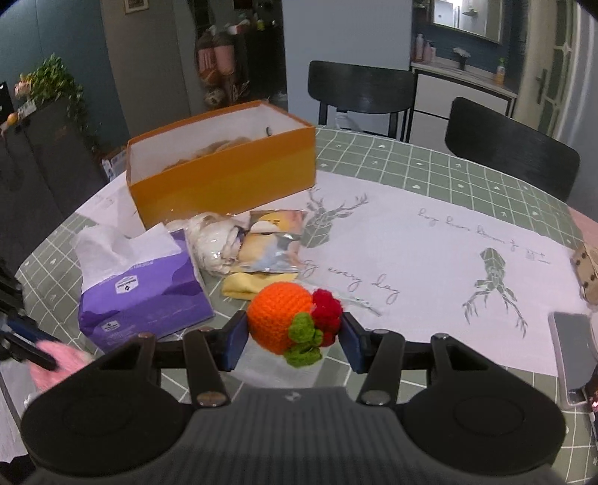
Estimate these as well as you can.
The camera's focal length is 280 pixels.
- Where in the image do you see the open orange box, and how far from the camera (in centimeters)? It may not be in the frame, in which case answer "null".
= (224, 175), 39 centimetres
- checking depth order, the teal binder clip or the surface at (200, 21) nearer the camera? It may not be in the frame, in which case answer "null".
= null
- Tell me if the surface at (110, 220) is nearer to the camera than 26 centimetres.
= no
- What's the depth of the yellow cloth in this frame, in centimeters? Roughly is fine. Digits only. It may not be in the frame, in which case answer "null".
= 31
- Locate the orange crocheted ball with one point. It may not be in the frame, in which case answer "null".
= (279, 315)
